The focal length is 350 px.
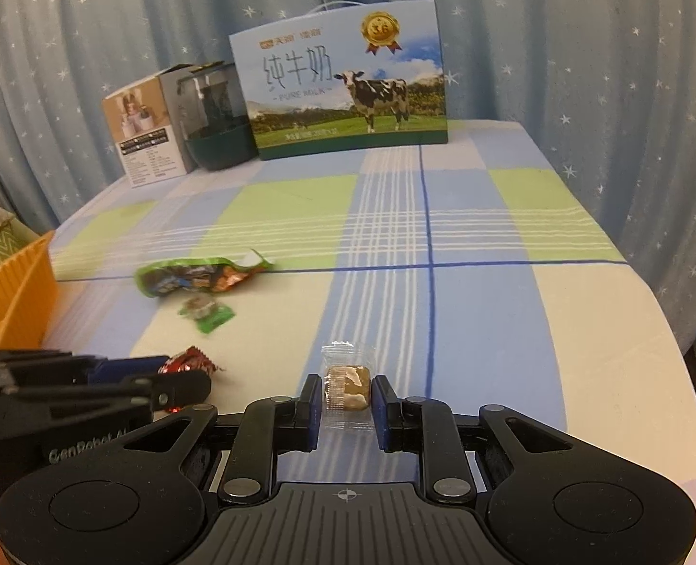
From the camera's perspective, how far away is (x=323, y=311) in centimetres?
24.3

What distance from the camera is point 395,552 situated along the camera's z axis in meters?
0.04

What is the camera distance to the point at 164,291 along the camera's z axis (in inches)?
10.96

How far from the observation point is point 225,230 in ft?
1.16

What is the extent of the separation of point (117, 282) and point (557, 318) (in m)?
0.40

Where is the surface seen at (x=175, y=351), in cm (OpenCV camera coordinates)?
(-12.5, 4.9, 23.5)

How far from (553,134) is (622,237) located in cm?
40.1

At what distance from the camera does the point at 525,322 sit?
0.674 feet

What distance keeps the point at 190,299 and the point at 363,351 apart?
15.6cm

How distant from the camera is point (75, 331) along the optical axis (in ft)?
0.90

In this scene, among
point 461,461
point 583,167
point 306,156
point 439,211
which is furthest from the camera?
point 583,167

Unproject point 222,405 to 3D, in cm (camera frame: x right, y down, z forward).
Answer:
(-7.5, 7.3, 19.5)

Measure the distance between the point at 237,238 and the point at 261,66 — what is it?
26.5cm

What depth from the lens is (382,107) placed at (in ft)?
1.43

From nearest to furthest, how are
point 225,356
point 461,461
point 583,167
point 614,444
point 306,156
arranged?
point 461,461 < point 614,444 < point 225,356 < point 306,156 < point 583,167

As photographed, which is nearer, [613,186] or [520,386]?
[520,386]

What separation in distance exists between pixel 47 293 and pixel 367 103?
45.9cm

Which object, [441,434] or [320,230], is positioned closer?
[441,434]

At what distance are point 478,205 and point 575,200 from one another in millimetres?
105

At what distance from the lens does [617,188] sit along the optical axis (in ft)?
2.06

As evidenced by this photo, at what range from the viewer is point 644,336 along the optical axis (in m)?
0.17

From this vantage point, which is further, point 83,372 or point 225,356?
point 225,356

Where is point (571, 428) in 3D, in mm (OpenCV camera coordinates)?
(115, 73, 147)
